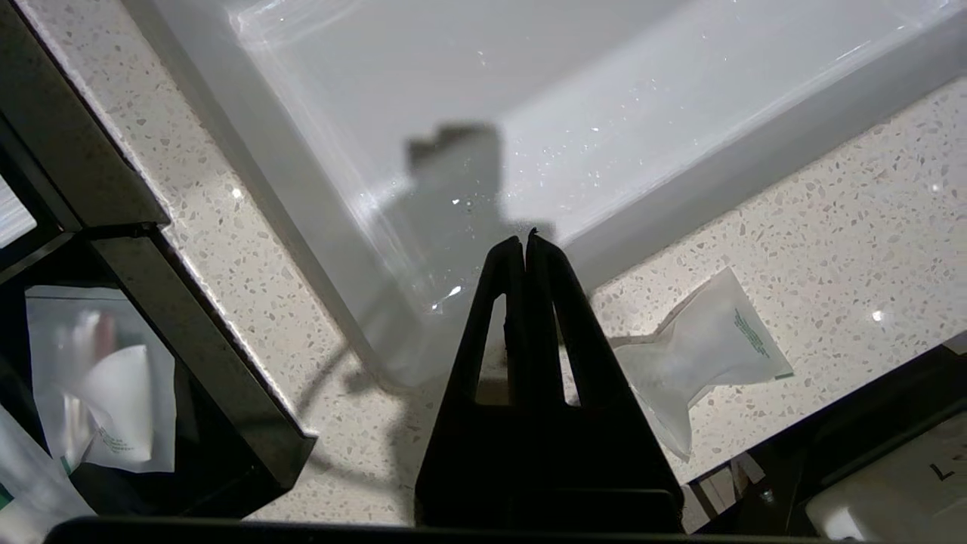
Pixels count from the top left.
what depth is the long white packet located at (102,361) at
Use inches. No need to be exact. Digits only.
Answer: 10
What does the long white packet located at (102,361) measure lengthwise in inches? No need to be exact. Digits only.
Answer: 4
